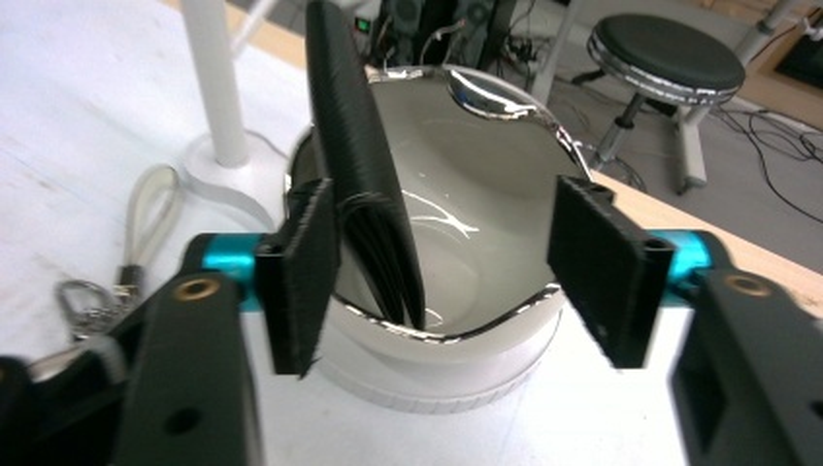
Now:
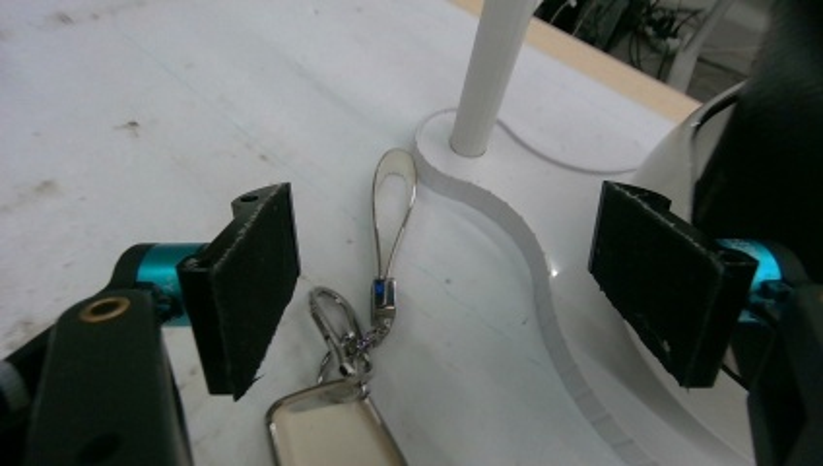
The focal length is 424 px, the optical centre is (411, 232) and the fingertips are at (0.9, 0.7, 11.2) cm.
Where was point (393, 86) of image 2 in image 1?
[179, 115]
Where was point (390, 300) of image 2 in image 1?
[131, 281]
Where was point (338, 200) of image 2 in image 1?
[112, 213]
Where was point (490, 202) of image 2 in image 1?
[245, 201]
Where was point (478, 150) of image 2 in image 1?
[235, 160]
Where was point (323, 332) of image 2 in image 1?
[71, 315]
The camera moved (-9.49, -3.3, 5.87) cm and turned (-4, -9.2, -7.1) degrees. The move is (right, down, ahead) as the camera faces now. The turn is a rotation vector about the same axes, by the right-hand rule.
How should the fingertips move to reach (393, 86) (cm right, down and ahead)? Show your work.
Match in image 1: (179, 115)
Lens distortion: small
Without the rotation = (179, 115) rotated by (4, 9.2, 7.1) degrees = (273, 69)
Shift in x = 273 − 393 = -120 px
Pixels from centre = 273 − 411 = -138 px
Depth = (focal length × move right − pixels from centre × move ahead) ÷ shift = (424 × (-9.49) − (-138) × 5.87) ÷ (-120) = (-4023.76 − (-810.06)) ÷ (-120) = -3213.7 ÷ (-120) = 26.8 cm
Right of the camera = (x − centre x) × depth ÷ focal length = (393 − 411) × 26.8 ÷ 424 = -1.1 cm
Down from the camera = (y − centre y) × depth ÷ focal length = (86 − 232) × 26.8 ÷ 424 = -9.2 cm
Offset = (right, down, depth) − fingertips = (-1.1, -9.2, 26.8) − (0.9, 0.7, 11.2) = (-2.0, -9.9, 15.6) cm
Is that point where the fingertips would close? no
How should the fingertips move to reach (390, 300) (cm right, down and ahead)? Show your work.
Match in image 1: (131, 281)
Lens distortion: small
Without the rotation = (131, 281) rotated by (4, 9.2, 7.1) degrees = (219, 220)
Shift in x = 219 − 390 = -171 px
Pixels from centre = 219 − 411 = -192 px
Depth = (focal length × move right − pixels from centre × move ahead) ÷ shift = (424 × (-9.49) − (-192) × 5.87) ÷ (-171) = (-4023.76 − (-1127.04)) ÷ (-171) = -2896.72 ÷ (-171) = 16.9 cm
Right of the camera = (x − centre x) × depth ÷ focal length = (390 − 411) × 16.9 ÷ 424 = -0.8 cm
Down from the camera = (y − centre y) × depth ÷ focal length = (300 − 232) × 16.9 ÷ 424 = 2.7 cm
Offset = (right, down, depth) − fingertips = (-0.8, 2.7, 16.9) − (0.9, 0.7, 11.2) = (-1.7, 2.0, 5.7) cm
Is that point where the fingertips would close? no
